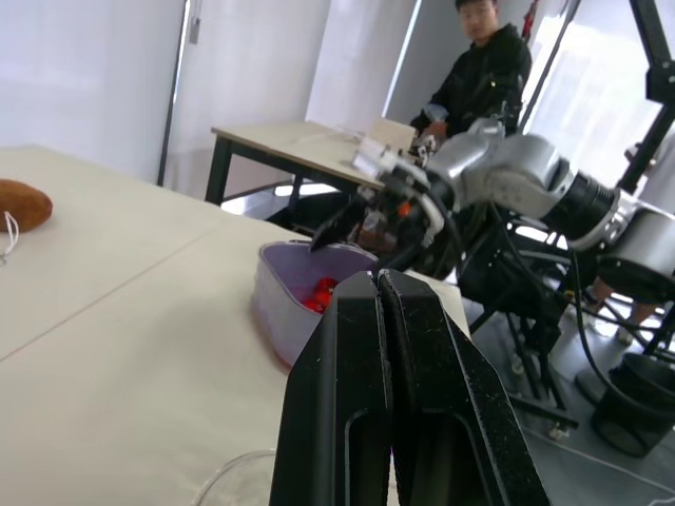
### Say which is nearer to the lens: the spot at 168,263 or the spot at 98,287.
the spot at 98,287

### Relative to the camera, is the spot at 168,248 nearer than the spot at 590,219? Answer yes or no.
no

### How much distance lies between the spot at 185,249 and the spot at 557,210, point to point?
roughly 42.4 centimetres

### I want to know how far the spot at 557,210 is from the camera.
roughly 35.0 centimetres

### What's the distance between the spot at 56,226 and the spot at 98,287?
roughly 14.6 centimetres

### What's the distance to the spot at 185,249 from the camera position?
roughly 53.0 centimetres

